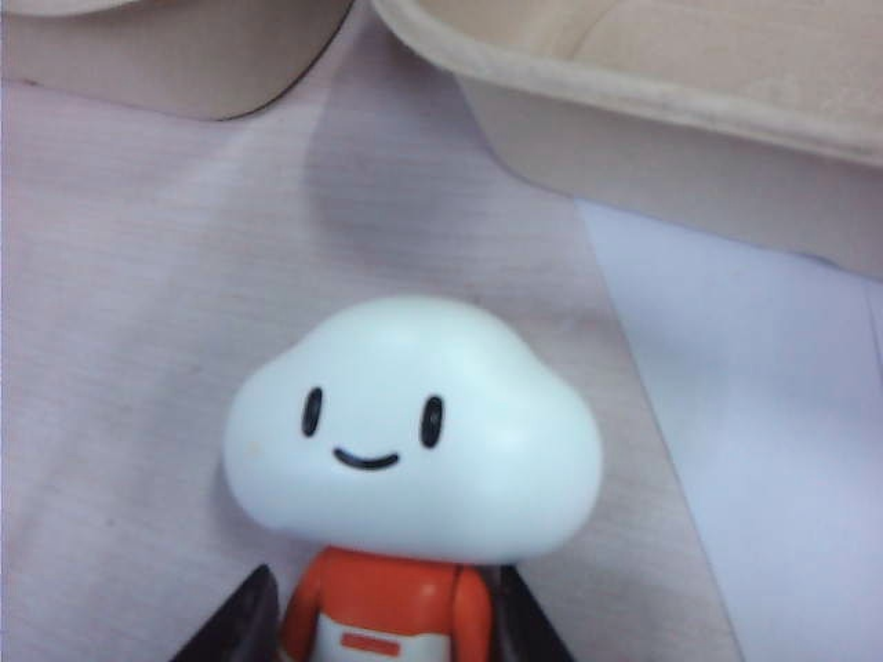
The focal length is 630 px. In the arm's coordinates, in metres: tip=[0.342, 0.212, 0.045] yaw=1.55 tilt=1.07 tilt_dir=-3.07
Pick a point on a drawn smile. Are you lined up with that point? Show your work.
Drawn smile: at (366, 462)
Where the gripper would land, going straight down: (390, 573)
Gap right in the image ≈ 0.001 m
Gap up in the image ≈ 0.011 m
Image right, in the arm's axes = (cos(yaw), sin(yaw)) = (cos(1.55), sin(1.55)) = (0.021, 1.000)
Image up, in the arm's axes = (-sin(yaw), cos(yaw)) = (-1.000, 0.021)
Move = gap right × image right + gap up × image up = 0.001 × (0.021, 1.000) + 0.011 × (-1.000, 0.021) = (-0.011, 0.001) m
Goal = tip + move = (0.342, 0.212) + (-0.011, 0.001) = (0.331, 0.213) m
Length of the move = √((-0.011)² + 0.001²) = 0.011 m
Lined up (within 0.02 m)? 0.011 < 0.02, so yes
